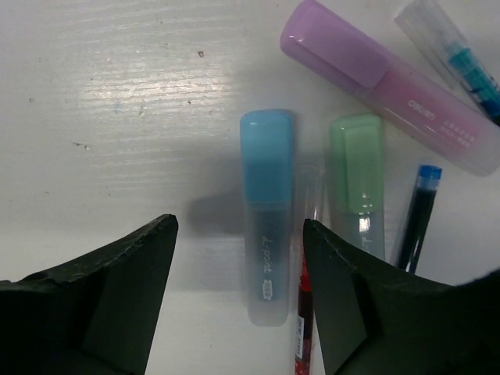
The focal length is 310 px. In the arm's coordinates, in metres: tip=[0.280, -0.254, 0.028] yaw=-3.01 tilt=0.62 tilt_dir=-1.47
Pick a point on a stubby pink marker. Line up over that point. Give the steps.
Stubby pink marker: at (325, 43)
Spot straight below the gripper: (238, 214)
Gap right in the picture ≈ 0.037 m
Gap up in the picture ≈ 0.081 m
Picture right, in the arm's axes = (cos(yaw), sin(yaw)) = (cos(-3.01), sin(-3.01)) = (-0.991, -0.131)
Picture up, in the arm's axes = (-sin(yaw), cos(yaw)) = (0.131, -0.991)
Move = gap right * picture right + gap up * picture up = 0.037 * (-0.991, -0.131) + 0.081 * (0.131, -0.991) = (-0.026, -0.085) m
New position = tip + move = (0.280, -0.254) + (-0.026, -0.085) = (0.254, -0.339) m
Distance to move = sqrt((-0.026)^2 + (-0.085)^2) = 0.089 m
Lined up before moving (within 0.02 m)? 0.089 >= 0.02, so no
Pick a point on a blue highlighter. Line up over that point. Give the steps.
Blue highlighter: at (266, 130)
Spot straight below the gripper: (238, 214)
Gap right in the picture ≈ 0.014 m
Gap up in the picture ≈ 0.045 m
Picture right, in the arm's axes = (cos(yaw), sin(yaw)) = (cos(-3.01), sin(-3.01)) = (-0.991, -0.131)
Picture up, in the arm's axes = (-sin(yaw), cos(yaw)) = (0.131, -0.991)
Move = gap right * picture right + gap up * picture up = 0.014 * (-0.991, -0.131) + 0.045 * (0.131, -0.991) = (-0.008, -0.046) m
New position = tip + move = (0.280, -0.254) + (-0.008, -0.046) = (0.272, -0.300) m
Distance to move = sqrt((-0.008)^2 + (-0.046)^2) = 0.047 m
Lined up before moving (within 0.02 m)? 0.047 >= 0.02, so no
